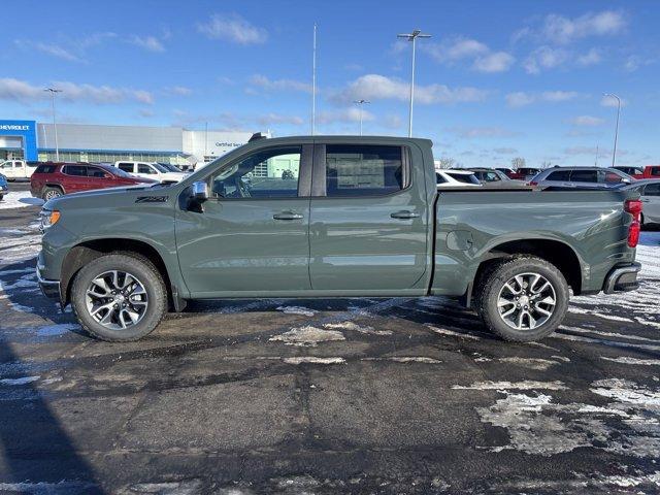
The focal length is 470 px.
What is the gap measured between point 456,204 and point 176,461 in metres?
3.17

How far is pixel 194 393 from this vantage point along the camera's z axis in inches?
142

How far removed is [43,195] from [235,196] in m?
18.7

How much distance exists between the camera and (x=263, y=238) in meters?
4.43

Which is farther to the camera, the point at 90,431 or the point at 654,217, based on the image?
the point at 654,217

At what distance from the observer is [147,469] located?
2.69 m

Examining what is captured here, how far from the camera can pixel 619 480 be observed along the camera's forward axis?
2607 millimetres

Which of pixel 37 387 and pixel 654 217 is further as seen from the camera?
pixel 654 217

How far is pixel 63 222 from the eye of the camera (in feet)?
14.5

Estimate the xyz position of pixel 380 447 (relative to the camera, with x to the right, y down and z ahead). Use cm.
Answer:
(31, 123, 292)

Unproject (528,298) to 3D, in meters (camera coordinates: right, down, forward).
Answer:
(1.97, 0.51, 4.68)

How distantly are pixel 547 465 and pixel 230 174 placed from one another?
3.45 m

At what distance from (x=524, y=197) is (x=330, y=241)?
1904mm

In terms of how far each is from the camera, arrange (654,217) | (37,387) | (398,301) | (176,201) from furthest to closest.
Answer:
(654,217) > (398,301) > (176,201) > (37,387)

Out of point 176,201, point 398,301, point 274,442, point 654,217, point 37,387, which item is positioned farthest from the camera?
point 654,217

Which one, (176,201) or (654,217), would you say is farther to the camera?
(654,217)

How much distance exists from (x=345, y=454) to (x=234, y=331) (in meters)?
2.44

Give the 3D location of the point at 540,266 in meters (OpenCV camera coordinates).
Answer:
(2.05, 0.19, 4.59)

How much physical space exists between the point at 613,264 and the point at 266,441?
3710 mm

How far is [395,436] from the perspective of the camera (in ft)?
9.98

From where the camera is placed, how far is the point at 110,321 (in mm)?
4629

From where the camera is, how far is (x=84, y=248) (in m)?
4.65

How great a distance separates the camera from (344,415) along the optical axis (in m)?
3.31
